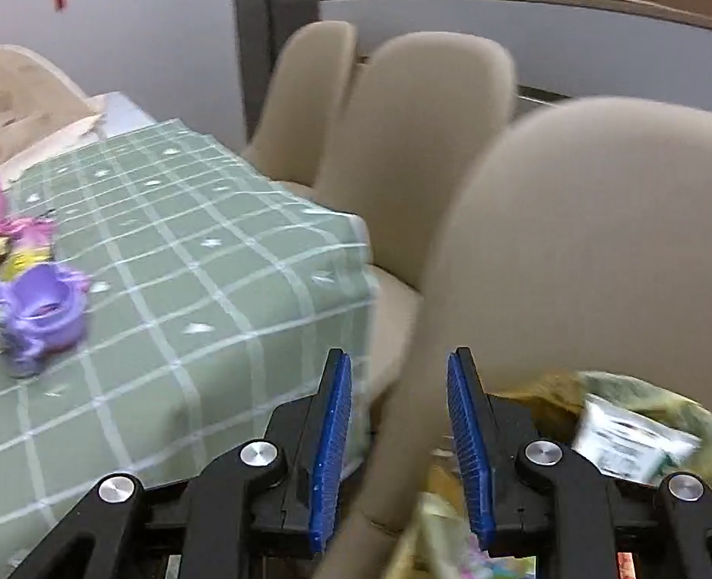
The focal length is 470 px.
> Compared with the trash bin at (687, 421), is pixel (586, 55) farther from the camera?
Yep
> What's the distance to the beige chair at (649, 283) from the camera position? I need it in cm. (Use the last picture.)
28.0 cm
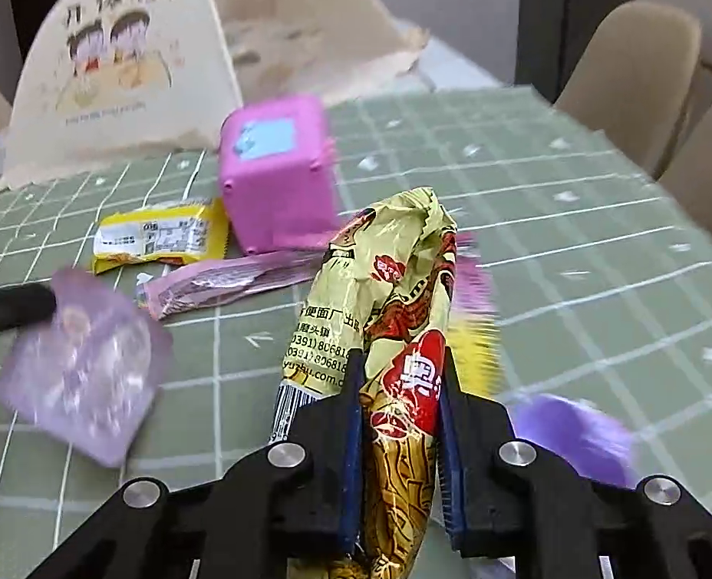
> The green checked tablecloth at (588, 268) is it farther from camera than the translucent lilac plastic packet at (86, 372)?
Yep
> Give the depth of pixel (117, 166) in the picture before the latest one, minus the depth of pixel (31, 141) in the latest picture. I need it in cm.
8.3 cm
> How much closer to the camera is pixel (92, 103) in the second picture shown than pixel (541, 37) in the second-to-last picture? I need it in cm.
29.9 cm
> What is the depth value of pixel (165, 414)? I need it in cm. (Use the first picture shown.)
22.7 cm
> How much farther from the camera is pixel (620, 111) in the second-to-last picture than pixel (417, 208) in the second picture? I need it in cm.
13.0 cm
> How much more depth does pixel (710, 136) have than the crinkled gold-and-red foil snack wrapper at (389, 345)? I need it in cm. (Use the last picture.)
45.4 cm
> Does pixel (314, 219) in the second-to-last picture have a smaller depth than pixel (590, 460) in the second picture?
Nope
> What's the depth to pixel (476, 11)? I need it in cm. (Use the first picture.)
85.8 cm
